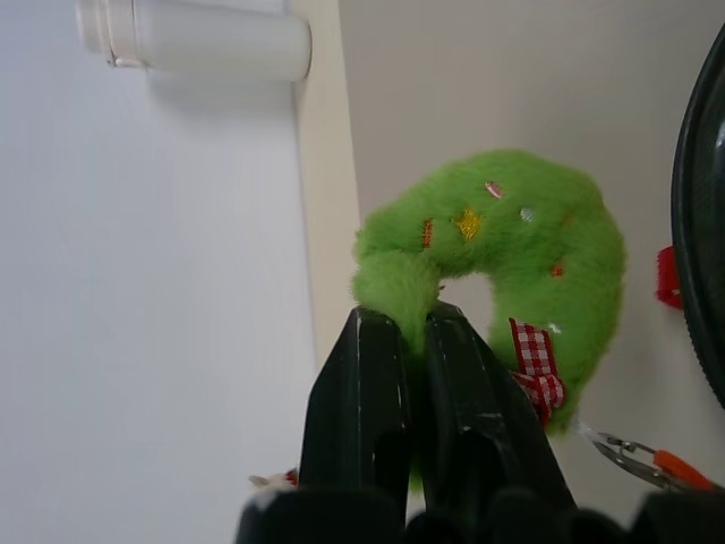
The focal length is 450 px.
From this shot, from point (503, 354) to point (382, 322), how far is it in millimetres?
32

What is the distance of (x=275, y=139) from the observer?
0.627 meters

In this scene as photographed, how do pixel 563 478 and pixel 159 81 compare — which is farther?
pixel 159 81

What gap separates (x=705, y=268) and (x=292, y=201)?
0.551 metres

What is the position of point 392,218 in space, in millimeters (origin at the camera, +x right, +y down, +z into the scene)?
(7, -13, 102)

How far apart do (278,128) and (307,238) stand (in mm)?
160

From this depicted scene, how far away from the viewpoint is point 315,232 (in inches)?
23.46

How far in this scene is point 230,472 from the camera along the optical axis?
1.906ft

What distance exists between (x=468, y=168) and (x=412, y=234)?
20 millimetres

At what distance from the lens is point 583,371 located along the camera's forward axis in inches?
3.74

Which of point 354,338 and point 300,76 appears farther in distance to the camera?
point 300,76

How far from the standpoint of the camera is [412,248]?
100mm

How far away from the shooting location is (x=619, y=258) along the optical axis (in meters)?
0.103

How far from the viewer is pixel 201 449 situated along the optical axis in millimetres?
573

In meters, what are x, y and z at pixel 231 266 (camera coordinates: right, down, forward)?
(-0.177, -0.011, 0.602)

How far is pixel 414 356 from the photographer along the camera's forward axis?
8.0 cm

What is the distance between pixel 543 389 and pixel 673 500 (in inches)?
1.54

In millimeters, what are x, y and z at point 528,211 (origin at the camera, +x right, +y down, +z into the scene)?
(37, -14, 99)

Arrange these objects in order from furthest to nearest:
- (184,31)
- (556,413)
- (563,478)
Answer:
1. (184,31)
2. (556,413)
3. (563,478)

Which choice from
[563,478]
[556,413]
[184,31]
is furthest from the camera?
[184,31]

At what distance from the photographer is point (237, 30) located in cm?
52.1

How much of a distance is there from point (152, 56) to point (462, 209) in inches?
20.96

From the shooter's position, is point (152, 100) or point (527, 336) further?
point (152, 100)
